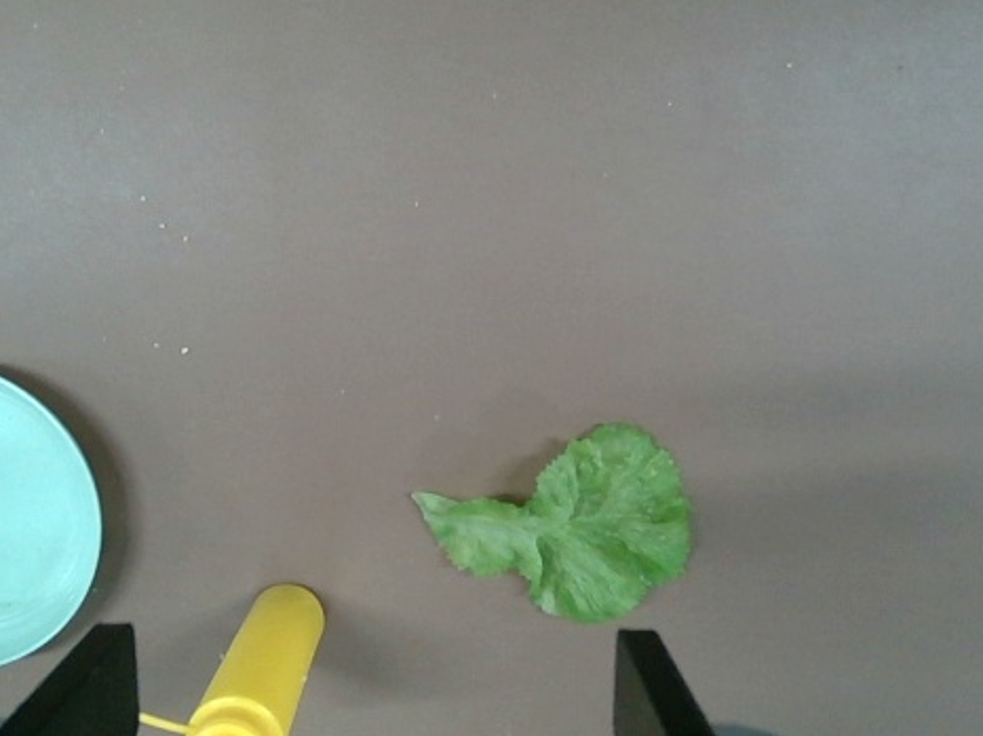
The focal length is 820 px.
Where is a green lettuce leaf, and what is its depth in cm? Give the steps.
Pixel: (598, 536)
Endpoints: (468, 573), (684, 493)
Size in pixels = √((684 - 468)² + (573 - 493)²) = 230 px
True size ≈ 14.4 cm
Distance = focal length · true size / size in pixels = 820 · 14.4 / 230 = 51.3 cm
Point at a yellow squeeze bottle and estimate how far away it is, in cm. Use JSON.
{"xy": [237, 728], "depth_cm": 37.9}
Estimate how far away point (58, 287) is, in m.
0.503
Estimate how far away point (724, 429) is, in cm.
50.6
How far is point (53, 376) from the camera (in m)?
0.511
